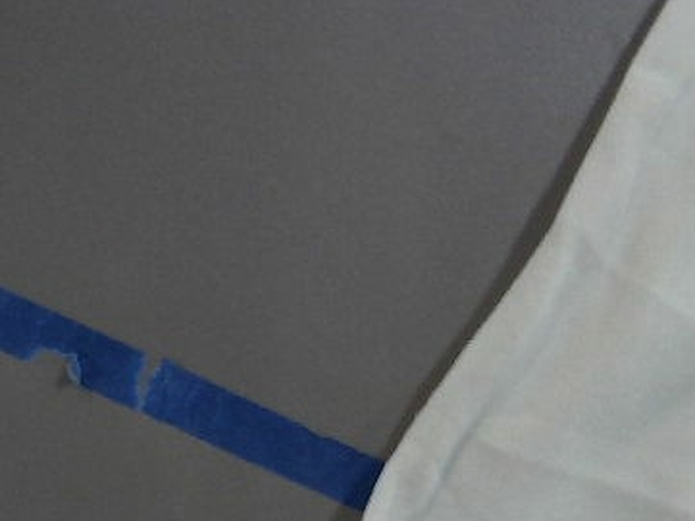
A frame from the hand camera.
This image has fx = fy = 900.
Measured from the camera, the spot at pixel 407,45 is 7in away.
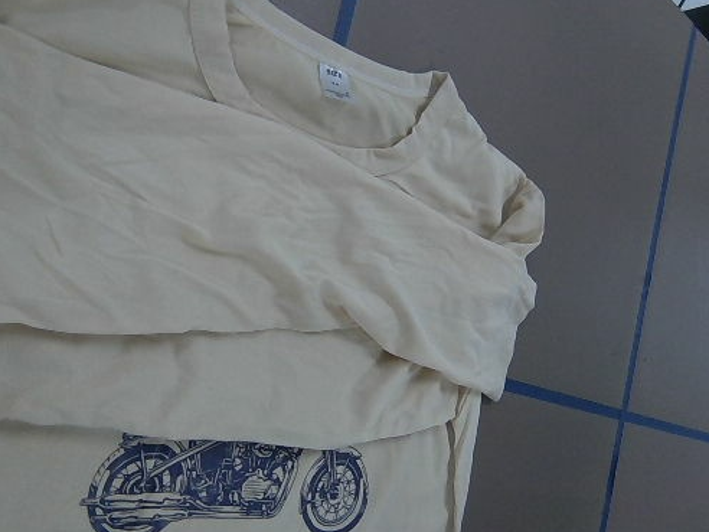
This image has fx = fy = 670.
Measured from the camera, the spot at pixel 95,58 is 12in away.
